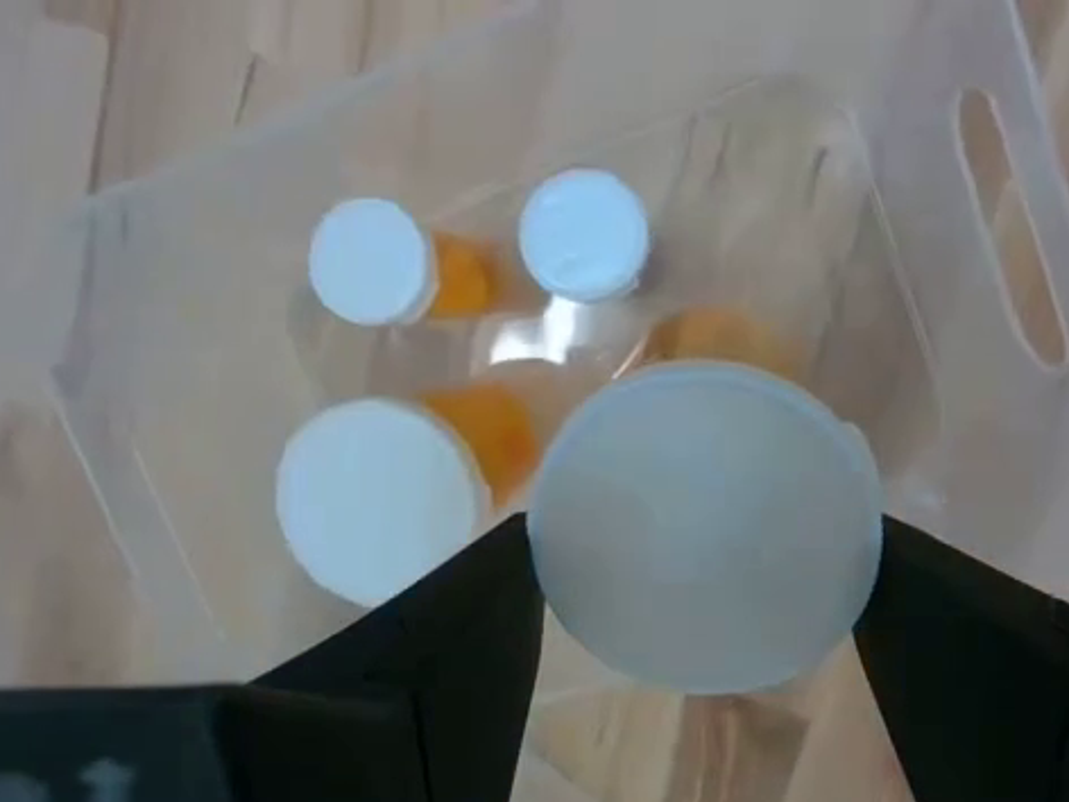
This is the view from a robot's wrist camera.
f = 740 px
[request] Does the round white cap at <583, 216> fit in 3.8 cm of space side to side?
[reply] yes
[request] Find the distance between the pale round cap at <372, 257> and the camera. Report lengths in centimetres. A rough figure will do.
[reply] That's 15 cm.
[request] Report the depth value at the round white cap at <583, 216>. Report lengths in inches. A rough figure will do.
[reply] The camera is 6 in from the round white cap at <583, 216>.
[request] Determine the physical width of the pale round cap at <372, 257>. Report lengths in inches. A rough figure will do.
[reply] Probably around 1 in.
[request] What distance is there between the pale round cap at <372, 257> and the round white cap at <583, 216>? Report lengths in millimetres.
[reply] approx 43 mm
